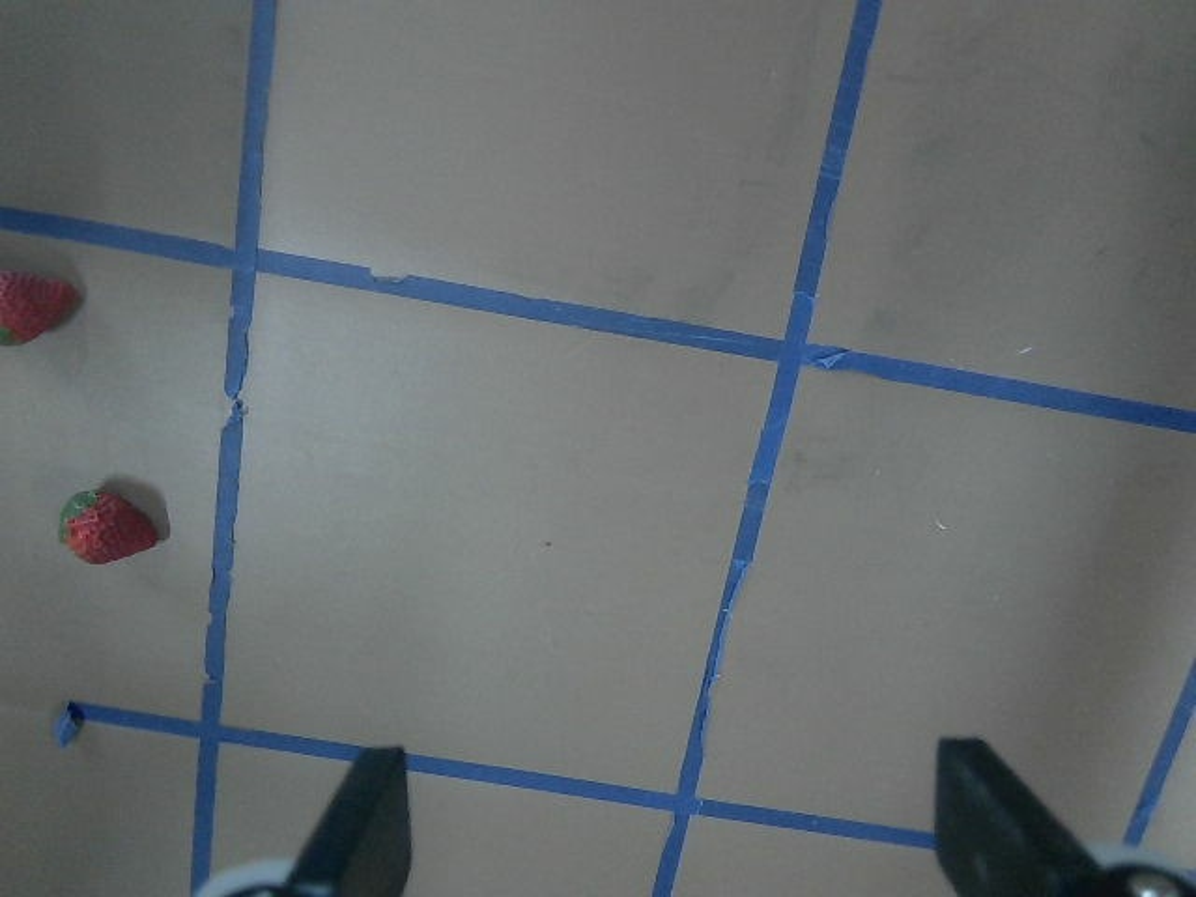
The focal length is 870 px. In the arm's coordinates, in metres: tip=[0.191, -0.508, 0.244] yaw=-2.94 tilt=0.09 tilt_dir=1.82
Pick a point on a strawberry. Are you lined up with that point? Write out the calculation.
Strawberry: pixel (101, 527)
Where the gripper would land: (629, 476)
Gap right in the picture: about -0.232 m
Gap up in the picture: about -0.011 m
Picture right, in the arm's axes = (cos(yaw), sin(yaw)) = (cos(-2.94), sin(-2.94)) = (-0.980, -0.200)
Picture up, in the arm's axes = (-sin(yaw), cos(yaw)) = (0.200, -0.980)
Move = gap right * picture right + gap up * picture up = -0.232 * (-0.980, -0.200) + (-0.011) * (0.200, -0.980) = (0.225, 0.057) m
New position = tip + move = (0.191, -0.508) + (0.225, 0.057) = (0.416, -0.451) m
Distance to move = sqrt(0.225^2 + 0.057^2) = 0.232 m
Lined up (within 0.02 m)? 0.232 >= 0.02, so no
